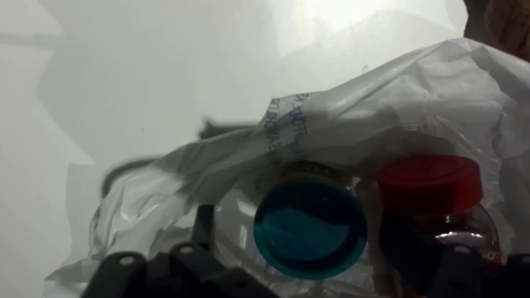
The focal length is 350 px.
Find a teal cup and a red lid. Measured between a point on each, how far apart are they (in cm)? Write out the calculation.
Teal cup: pixel (309, 232), depth ≈ 16.0 cm
Red lid: pixel (429, 185), depth ≈ 15.2 cm
Difference across the image ≈ 5.5 cm
Depth difference = 16.0 - 15.2 = 0.8 cm
Distance = sqrt(difference across the image^2 + depth difference^2) = sqrt(5.5^2 + 0.8^2) = 5.6 cm
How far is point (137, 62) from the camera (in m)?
0.21
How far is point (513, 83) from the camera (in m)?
0.14
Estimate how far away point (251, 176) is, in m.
0.18
